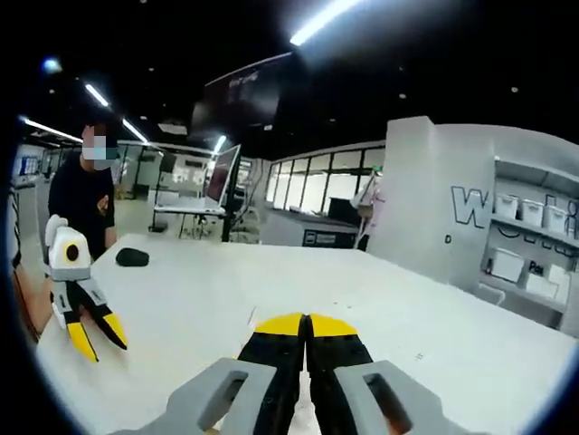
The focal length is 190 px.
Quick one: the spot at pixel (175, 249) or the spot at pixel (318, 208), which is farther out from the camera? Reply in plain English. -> Seen from the camera, of the spot at pixel (318, 208) and the spot at pixel (175, 249) the further one is the spot at pixel (318, 208).
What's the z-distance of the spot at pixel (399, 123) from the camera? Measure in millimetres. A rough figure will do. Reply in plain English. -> The picture puts the spot at pixel (399, 123) at a depth of 2764 mm.
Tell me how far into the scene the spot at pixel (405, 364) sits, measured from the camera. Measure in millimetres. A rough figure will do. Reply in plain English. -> In this image, the depth of the spot at pixel (405, 364) is roughly 219 mm.
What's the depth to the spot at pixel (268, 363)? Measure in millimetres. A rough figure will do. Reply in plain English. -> The spot at pixel (268, 363) lies at roughly 56 mm from the camera.
